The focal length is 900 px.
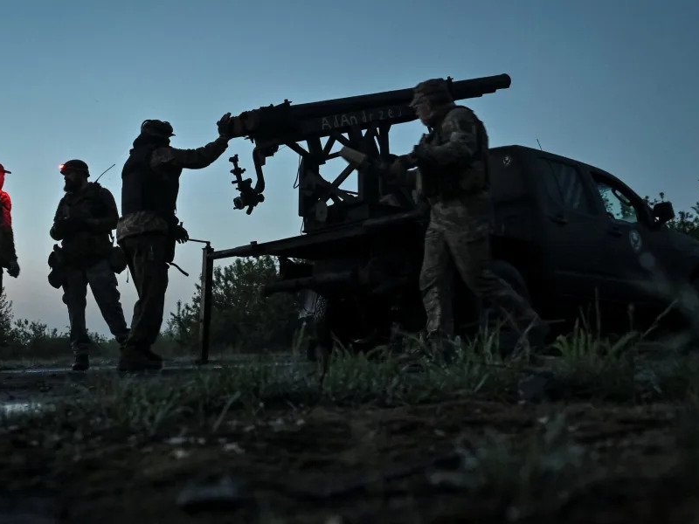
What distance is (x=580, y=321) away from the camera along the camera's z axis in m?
7.97

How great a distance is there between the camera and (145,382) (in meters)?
3.45

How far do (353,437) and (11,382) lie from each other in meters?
4.69

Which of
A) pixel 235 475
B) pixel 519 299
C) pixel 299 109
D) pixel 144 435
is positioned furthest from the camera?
pixel 299 109

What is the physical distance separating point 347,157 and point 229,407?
110 inches

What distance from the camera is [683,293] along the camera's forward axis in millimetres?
8437

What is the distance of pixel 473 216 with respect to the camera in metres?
5.94

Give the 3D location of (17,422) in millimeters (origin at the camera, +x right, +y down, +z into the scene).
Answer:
(-1158, 558, 3125)

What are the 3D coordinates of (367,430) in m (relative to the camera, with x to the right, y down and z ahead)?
(0.05, 0.51, 2.73)

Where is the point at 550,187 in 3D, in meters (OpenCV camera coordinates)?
(1.66, -0.62, 7.49)

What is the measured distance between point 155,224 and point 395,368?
4.46m

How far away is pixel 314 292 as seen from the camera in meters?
7.57

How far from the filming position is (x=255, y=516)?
1767mm

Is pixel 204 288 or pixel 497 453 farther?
pixel 204 288

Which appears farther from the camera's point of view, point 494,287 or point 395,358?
point 494,287

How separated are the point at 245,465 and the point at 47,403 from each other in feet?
4.43

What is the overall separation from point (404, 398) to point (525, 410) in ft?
1.82

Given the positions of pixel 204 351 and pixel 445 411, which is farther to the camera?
pixel 204 351

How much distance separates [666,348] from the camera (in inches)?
155

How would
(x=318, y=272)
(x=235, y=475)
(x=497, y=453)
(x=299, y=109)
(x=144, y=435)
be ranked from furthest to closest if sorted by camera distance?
(x=299, y=109) → (x=318, y=272) → (x=144, y=435) → (x=235, y=475) → (x=497, y=453)

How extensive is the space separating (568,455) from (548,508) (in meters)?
0.27

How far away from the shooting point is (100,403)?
3.18 meters

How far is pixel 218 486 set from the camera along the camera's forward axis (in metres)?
1.96
